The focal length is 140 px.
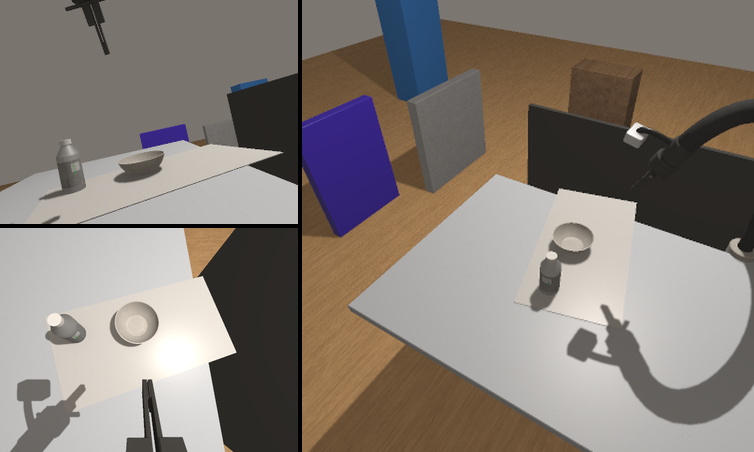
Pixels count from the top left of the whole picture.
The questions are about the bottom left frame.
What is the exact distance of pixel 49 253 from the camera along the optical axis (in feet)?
1.488

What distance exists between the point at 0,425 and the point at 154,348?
472 millimetres

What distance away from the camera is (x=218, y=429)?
43.5 cm

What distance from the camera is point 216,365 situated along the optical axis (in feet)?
2.954

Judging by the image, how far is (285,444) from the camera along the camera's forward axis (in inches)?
21.54

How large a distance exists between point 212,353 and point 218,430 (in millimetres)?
230

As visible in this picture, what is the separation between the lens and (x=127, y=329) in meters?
0.441

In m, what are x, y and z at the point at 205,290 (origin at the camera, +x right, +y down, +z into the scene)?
(0.202, -0.177, 0.519)

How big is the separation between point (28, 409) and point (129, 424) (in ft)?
0.940

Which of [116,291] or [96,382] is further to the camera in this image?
[116,291]

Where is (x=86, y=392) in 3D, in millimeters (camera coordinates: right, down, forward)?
(-184, 154, 391)

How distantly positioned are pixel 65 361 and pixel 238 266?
0.829 m

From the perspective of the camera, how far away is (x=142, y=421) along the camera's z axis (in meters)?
0.403

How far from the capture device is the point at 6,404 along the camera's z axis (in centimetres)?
35.2

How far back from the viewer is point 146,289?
1.589 feet
